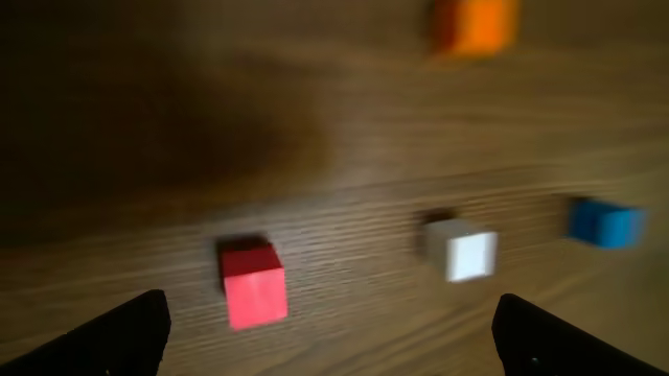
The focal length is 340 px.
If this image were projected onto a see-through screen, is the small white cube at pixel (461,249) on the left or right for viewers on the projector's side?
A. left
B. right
B
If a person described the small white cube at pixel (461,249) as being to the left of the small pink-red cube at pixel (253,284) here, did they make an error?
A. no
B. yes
B
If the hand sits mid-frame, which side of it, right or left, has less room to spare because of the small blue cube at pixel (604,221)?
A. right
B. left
A
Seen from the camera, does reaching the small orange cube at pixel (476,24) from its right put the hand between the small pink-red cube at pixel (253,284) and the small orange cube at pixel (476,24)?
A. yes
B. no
B
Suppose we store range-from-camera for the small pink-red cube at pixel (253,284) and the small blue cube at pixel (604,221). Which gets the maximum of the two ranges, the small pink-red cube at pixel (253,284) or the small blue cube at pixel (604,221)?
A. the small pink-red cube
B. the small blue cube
B
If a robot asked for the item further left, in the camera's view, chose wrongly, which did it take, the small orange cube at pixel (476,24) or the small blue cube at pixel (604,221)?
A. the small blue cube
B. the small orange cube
A
